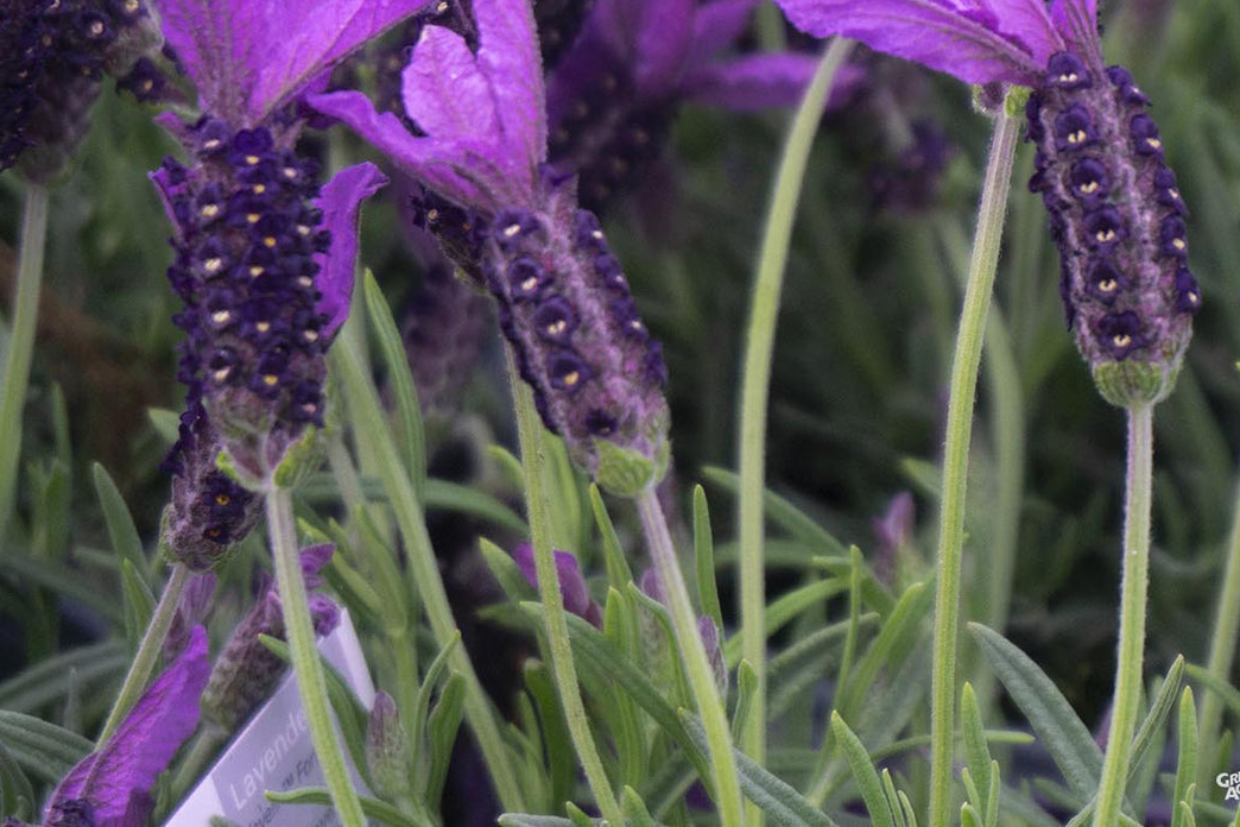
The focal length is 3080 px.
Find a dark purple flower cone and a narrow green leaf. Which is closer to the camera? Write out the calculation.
Dark purple flower cone: at (250, 290), depth ≈ 20.1 cm
Narrow green leaf: at (398, 383), depth ≈ 25.1 cm
Compare the depths: 20.1 < 25.1
Closer to the camera: dark purple flower cone
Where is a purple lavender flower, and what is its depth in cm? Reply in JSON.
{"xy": [258, 165], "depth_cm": 20.4}
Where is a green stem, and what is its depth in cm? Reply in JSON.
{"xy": [763, 390], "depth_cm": 25.8}
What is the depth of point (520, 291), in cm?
20.4
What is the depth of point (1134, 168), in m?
0.207
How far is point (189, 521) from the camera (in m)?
0.219
